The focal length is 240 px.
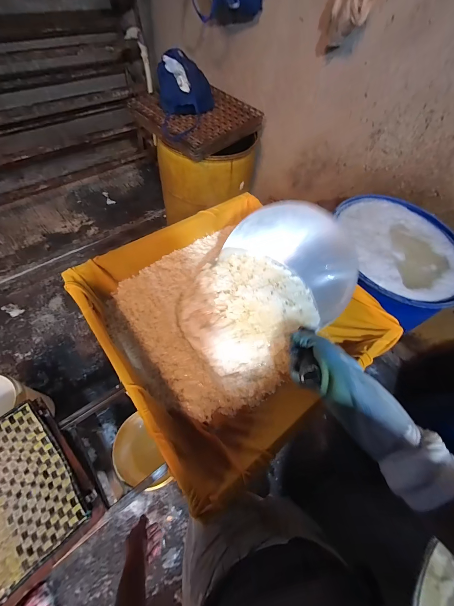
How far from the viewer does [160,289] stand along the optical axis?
0.622 meters

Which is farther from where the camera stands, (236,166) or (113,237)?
(113,237)

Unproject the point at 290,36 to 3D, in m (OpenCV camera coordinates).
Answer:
(0.287, -1.202, 1.104)

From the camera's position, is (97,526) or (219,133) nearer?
(97,526)

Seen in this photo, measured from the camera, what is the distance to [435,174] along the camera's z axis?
1.011 metres

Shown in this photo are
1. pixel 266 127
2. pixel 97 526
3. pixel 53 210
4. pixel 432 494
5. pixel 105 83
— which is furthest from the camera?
pixel 53 210

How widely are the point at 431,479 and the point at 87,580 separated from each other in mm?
1508

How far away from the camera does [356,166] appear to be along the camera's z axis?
122.0 cm

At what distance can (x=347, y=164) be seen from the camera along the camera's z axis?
1242 millimetres

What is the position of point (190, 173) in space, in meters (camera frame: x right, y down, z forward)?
(-0.196, -0.694, 1.310)

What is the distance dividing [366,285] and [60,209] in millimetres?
2380

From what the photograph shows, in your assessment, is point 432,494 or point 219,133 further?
point 219,133

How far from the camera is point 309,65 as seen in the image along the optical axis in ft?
3.698

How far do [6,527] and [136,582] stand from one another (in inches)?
24.13

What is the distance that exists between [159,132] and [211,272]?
3.484 feet

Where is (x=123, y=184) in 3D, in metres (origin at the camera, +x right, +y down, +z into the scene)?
(-0.986, -1.128, 2.330)

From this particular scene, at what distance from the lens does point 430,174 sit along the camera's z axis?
1.024m

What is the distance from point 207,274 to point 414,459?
0.491 metres

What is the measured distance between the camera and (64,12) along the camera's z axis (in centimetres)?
150.8

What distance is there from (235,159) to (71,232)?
4.729 feet

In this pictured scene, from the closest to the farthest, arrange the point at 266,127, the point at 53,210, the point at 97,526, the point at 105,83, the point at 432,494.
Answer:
the point at 432,494 < the point at 97,526 < the point at 266,127 < the point at 105,83 < the point at 53,210

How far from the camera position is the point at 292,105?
1269 mm

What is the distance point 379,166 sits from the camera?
1.139m
